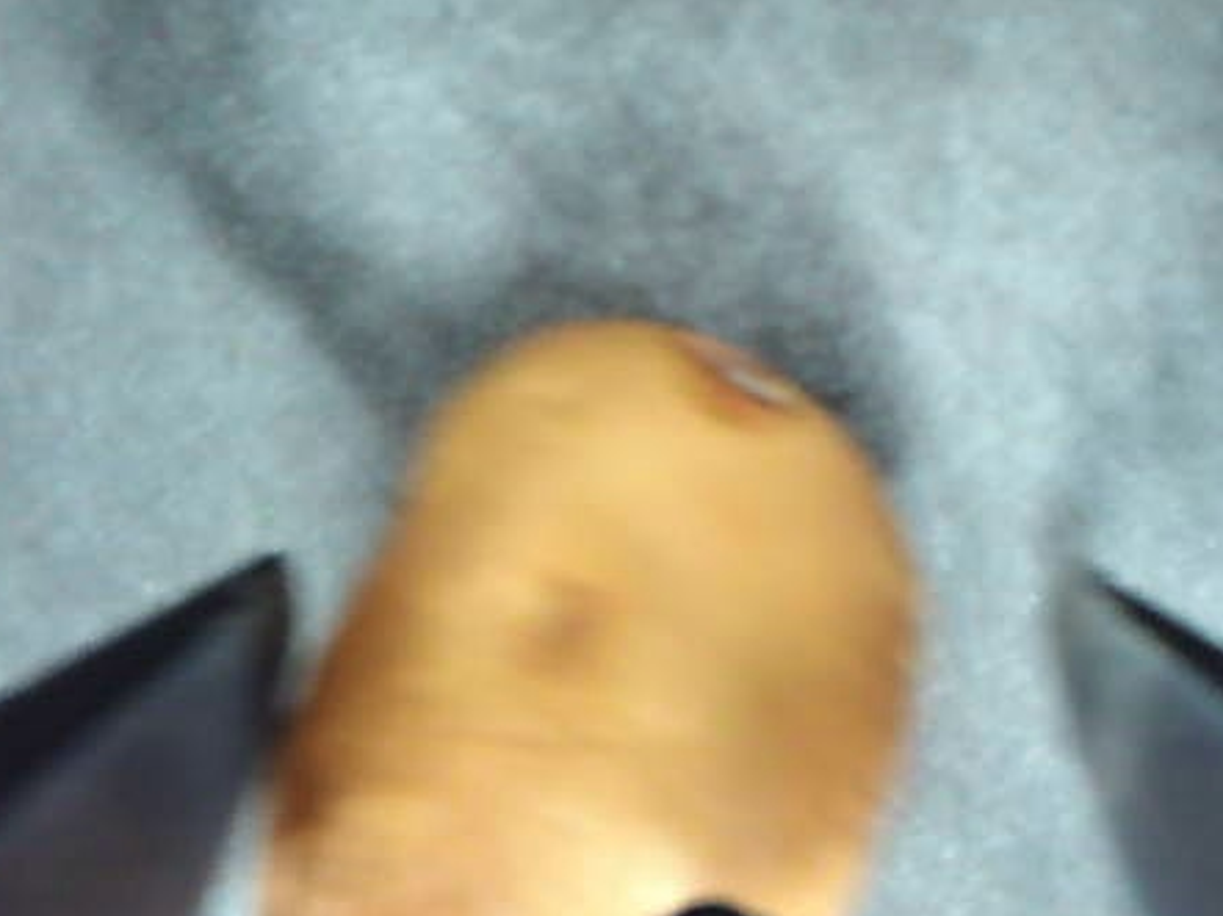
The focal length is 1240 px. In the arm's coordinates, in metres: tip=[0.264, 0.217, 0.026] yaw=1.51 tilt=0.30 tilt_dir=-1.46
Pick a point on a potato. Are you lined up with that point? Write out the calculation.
Potato: at (601, 651)
Spot straight below the gripper: (693, 585)
Offset right in the image ≈ 0.000 m
Offset up in the image ≈ 0.012 m (as if seen from straight overhead; perspective puts the point's pixel below the landing spot)
Image right, in the arm's axes = (cos(yaw), sin(yaw)) = (cos(1.51), sin(1.51)) = (0.061, 0.998)
Image up, in the arm's axes = (-sin(yaw), cos(yaw)) = (-0.998, 0.061)
Move = offset right × image right + offset up × image up = 0.000 × (0.061, 0.998) + 0.012 × (-0.998, 0.061) = (-0.012, 0.001) m
Goal = tip + move = (0.264, 0.217) + (-0.012, 0.001) = (0.252, 0.218) m
Length of the move = √((-0.012)² + 0.001²) = 0.012 m
Lined up (within 0.02 m)? 0.012 < 0.02, so yes
